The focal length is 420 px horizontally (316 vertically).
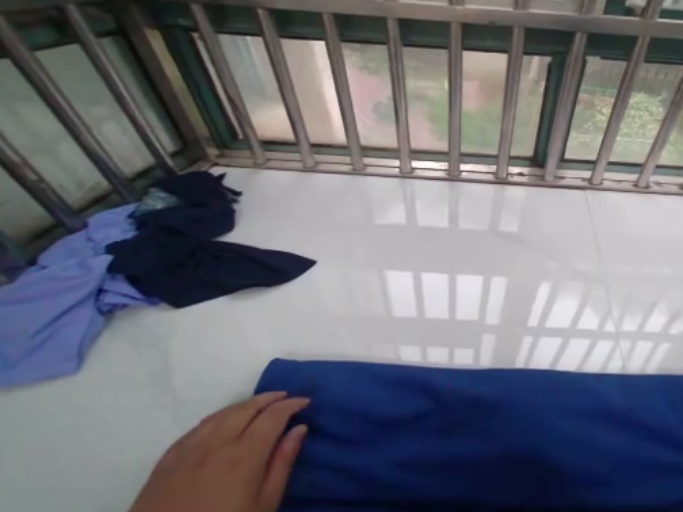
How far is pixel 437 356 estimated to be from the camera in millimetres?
1805

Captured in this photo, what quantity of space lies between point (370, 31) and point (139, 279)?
604 mm

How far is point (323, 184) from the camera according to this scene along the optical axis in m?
0.971

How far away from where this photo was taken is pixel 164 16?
767 mm

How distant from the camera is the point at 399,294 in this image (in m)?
1.413

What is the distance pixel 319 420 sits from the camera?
0.529m

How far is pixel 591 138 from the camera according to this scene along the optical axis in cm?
455.5

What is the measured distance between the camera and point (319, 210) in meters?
1.063

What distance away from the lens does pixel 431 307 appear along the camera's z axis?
1.454m

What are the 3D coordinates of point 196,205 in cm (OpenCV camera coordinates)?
(-23.1, -12.1, 85.8)

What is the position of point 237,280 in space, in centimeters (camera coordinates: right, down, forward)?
(-13.4, 3.9, 74.0)

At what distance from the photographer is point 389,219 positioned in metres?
1.046

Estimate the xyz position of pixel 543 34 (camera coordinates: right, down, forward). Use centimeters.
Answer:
(29.6, -46.4, 54.7)
